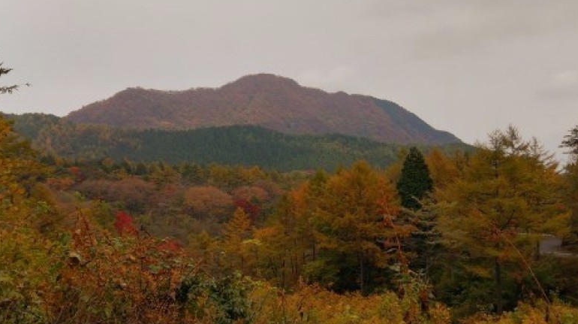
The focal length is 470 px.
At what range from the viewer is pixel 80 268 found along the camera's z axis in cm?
467

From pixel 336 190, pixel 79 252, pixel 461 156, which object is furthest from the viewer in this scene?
pixel 461 156

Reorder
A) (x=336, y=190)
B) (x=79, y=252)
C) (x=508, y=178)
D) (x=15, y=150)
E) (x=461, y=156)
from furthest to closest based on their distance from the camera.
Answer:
(x=461, y=156), (x=336, y=190), (x=508, y=178), (x=15, y=150), (x=79, y=252)

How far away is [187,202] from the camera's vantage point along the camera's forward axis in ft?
256

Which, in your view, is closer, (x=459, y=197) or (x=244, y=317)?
(x=244, y=317)

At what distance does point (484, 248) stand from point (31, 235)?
19918 millimetres

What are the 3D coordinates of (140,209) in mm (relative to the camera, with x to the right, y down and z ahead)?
(-24812, 7901, 78869)

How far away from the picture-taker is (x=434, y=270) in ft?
97.3

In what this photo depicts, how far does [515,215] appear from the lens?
854 inches

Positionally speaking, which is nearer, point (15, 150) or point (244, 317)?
point (244, 317)

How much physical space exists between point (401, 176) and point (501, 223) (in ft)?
37.0

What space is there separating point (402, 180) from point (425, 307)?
92.6 ft

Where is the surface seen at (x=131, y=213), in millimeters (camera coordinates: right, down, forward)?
(-24682, 8116, 73934)

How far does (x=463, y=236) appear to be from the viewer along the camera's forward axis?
22894 millimetres

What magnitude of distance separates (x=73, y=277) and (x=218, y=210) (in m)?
74.9

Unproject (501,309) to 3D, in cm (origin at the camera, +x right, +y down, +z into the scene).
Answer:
(1016, 703, 2300)

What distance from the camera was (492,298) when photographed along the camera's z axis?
24.3 m

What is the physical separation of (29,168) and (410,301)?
13.7m

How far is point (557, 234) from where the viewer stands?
22.0 meters

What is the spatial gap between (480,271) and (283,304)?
19988mm

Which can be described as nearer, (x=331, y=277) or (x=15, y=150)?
(x=15, y=150)

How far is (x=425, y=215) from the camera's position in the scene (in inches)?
830

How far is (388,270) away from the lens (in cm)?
2890
